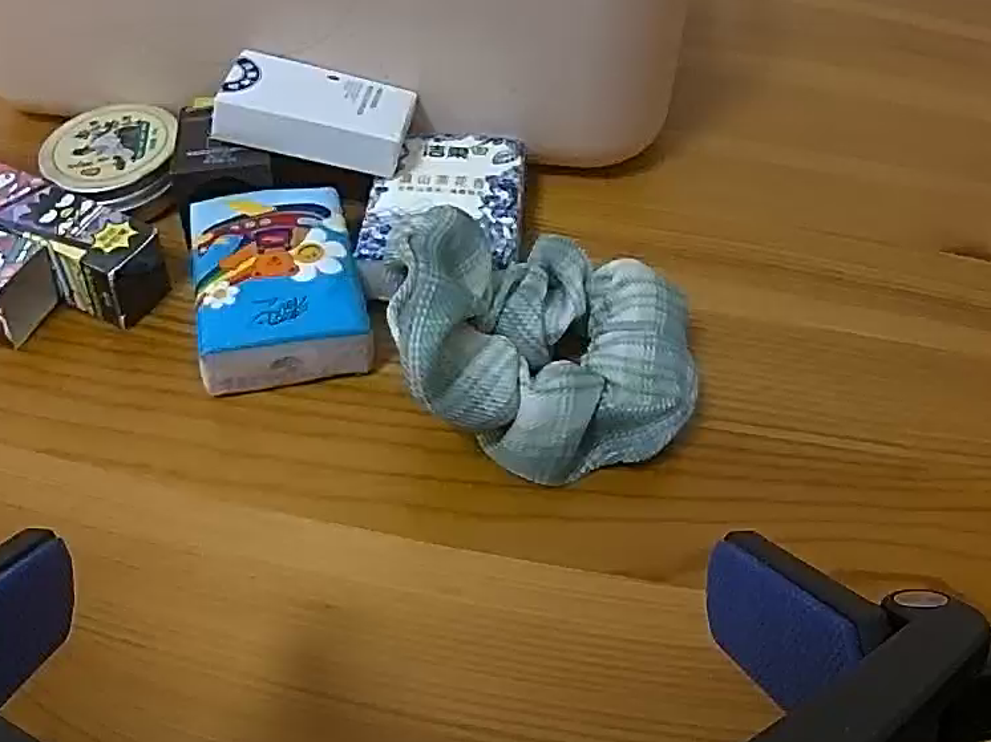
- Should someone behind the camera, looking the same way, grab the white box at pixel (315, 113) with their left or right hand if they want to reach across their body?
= right
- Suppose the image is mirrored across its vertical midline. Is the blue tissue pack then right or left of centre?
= right
